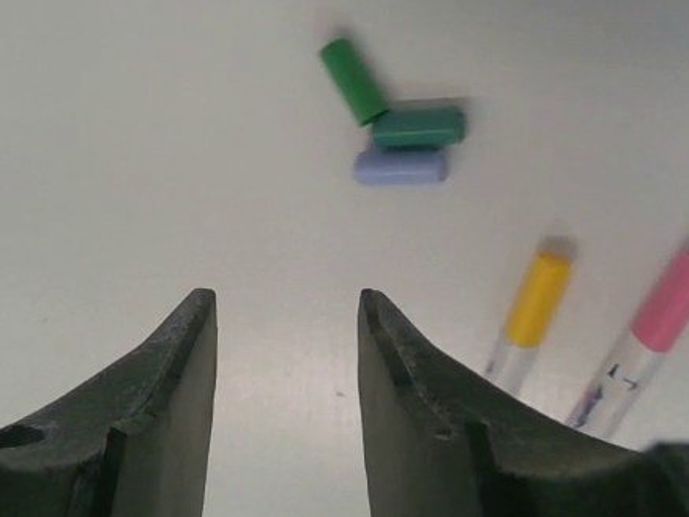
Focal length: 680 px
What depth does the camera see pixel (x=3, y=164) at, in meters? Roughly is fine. It's about 0.32 m away.
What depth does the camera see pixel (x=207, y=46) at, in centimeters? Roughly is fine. About 26 cm from the camera.
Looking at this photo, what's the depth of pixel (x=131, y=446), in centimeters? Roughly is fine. Around 7 cm.
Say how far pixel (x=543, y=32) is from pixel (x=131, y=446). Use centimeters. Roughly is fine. approx 19 cm
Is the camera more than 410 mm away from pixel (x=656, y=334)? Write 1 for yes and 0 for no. 0
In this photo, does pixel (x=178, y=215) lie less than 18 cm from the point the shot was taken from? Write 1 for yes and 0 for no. 0
